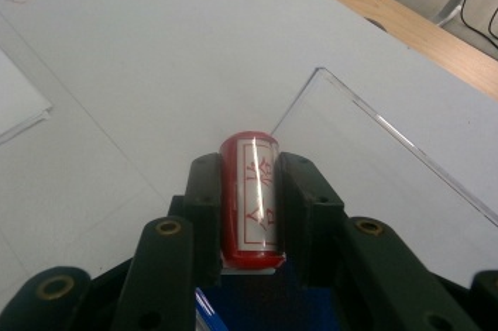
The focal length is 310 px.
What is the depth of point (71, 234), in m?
0.198
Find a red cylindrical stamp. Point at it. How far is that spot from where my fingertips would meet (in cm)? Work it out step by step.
Where the fingertips would meet: at (246, 179), depth ≈ 11.2 cm
Red cylindrical stamp: at (250, 242), depth ≈ 9.0 cm
Ahead = object depth - fingertip depth = 9.0 - 11.2 = -2.2 cm
Right of the fingertips ≈ -0.1 cm
Down from the fingertips ≈ 1.7 cm
Distance = √(ahead² + right² + down²) = √((-2.2)² + (-0.1)² + 1.7²) = 2.8 cm
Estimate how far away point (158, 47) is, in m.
0.285
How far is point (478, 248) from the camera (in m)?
0.223
